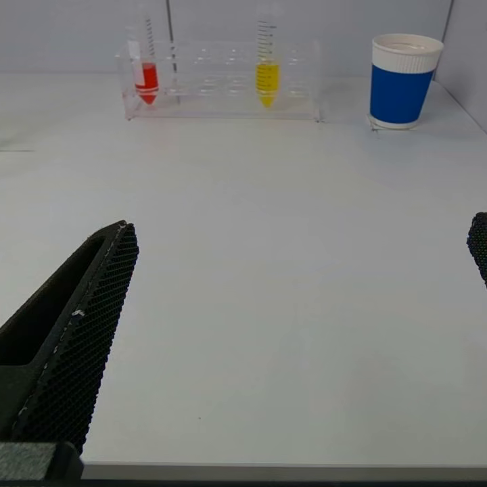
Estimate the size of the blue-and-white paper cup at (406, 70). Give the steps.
True span ≈ 11.0 cm
Edges: (404, 128), (408, 34)
Apparent span = √((408 - 404)² + (128 - 34)²) = 94 px
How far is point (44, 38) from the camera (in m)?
0.645
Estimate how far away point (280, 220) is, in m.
0.376
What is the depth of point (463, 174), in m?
0.442
